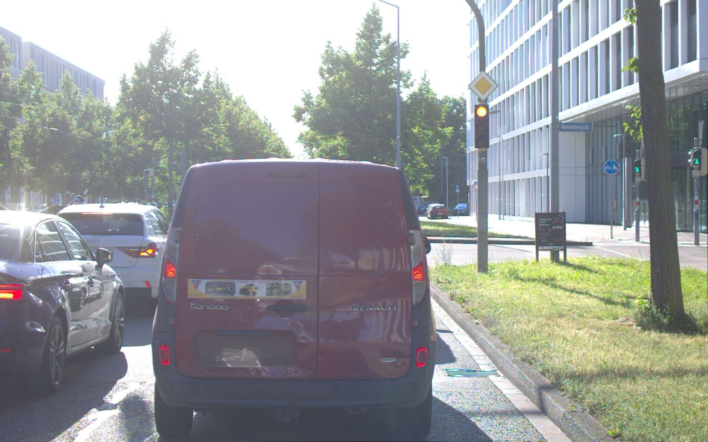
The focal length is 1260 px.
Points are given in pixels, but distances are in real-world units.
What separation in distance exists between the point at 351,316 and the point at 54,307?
299 centimetres

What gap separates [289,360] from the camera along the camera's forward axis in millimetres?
7562

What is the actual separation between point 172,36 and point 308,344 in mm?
63383

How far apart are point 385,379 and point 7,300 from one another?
3.14 m

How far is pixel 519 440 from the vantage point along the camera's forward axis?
8.35 metres

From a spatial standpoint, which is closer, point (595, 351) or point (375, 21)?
point (595, 351)

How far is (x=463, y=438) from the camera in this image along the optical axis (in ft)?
26.6

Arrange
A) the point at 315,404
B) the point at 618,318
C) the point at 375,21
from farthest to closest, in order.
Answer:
the point at 375,21, the point at 618,318, the point at 315,404

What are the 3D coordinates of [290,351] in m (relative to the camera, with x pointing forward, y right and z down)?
(7.54, -0.37, 0.80)

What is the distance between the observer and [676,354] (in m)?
11.6

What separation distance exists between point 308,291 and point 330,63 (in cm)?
6295

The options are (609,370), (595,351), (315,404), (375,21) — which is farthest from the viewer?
(375,21)

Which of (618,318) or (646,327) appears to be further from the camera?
(618,318)

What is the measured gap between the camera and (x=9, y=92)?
250 feet

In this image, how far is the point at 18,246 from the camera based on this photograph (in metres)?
9.64

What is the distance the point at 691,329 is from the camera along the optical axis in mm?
13449

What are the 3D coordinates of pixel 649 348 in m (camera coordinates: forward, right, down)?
(11.78, 2.77, 1.22)

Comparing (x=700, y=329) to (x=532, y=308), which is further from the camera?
(x=532, y=308)

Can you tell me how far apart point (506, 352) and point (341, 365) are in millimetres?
4950

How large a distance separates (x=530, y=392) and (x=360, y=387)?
10.5ft

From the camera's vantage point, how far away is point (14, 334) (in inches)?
350

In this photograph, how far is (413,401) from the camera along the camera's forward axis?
748 centimetres

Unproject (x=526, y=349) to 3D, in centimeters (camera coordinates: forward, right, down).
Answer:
(1197, 166, 125)
